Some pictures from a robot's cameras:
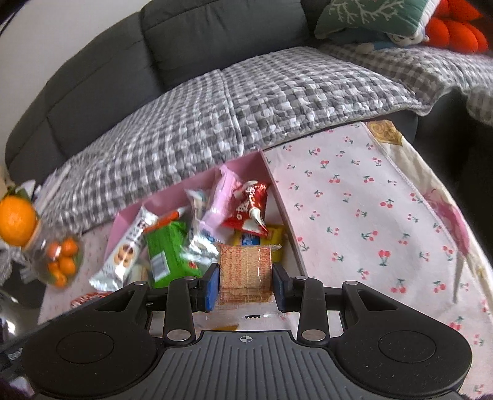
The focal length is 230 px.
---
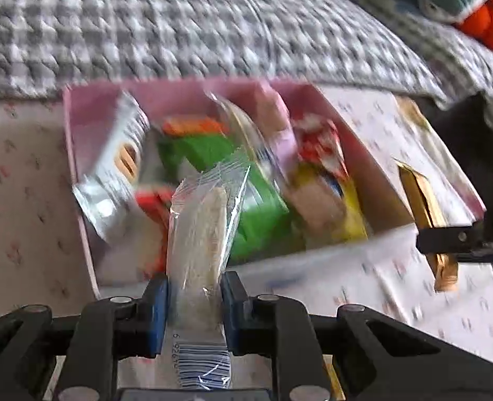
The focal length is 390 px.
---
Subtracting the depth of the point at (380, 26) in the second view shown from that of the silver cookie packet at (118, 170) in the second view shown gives -0.33 metres.
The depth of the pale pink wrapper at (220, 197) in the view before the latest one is 0.26 metres.
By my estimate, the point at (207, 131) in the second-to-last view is 0.35 metres from the camera.
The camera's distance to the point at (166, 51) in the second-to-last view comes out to 0.61 metres.
